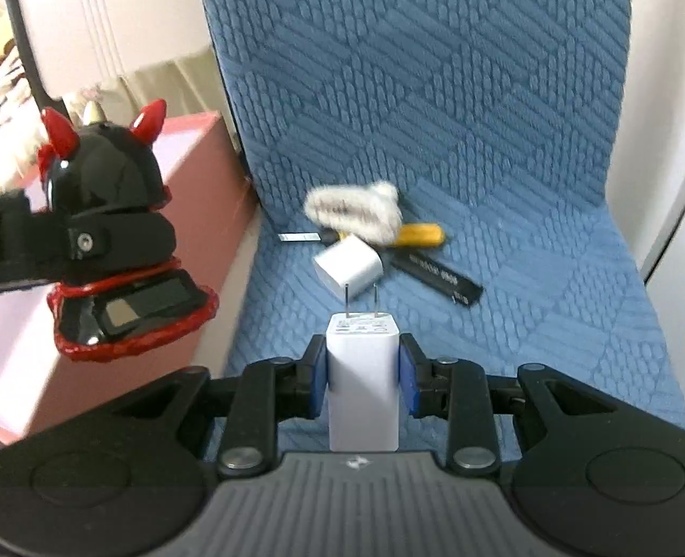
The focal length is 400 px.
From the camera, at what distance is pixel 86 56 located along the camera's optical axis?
332 millimetres

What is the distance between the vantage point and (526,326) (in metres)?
0.29

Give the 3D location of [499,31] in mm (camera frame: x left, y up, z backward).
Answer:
(-118, 185, -236)

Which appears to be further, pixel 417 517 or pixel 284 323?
pixel 284 323

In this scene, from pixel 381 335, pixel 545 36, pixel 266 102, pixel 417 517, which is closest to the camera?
pixel 417 517

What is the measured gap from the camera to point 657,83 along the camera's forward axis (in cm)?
27.6

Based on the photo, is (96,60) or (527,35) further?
(96,60)

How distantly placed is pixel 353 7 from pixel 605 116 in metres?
0.23

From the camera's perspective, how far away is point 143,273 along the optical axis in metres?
0.14

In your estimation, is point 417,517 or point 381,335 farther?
point 381,335

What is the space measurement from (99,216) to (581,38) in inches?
13.18

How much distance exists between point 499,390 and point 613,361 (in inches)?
8.77

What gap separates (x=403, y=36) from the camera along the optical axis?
0.25 meters

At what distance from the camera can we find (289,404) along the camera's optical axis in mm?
96

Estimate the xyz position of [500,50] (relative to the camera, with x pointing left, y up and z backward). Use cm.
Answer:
(-12.1, 17.4, -24.7)

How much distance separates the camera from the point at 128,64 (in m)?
0.34

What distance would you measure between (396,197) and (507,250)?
4.44 inches

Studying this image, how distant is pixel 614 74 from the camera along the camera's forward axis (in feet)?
0.76

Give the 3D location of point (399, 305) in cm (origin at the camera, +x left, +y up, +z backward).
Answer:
(-4.6, -2.2, -32.0)

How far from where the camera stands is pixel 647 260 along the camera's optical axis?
1.200 feet

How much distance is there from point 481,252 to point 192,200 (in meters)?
0.25

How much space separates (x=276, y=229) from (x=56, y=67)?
369mm

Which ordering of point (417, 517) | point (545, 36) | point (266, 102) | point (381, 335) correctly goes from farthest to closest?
point (266, 102) > point (545, 36) > point (381, 335) > point (417, 517)
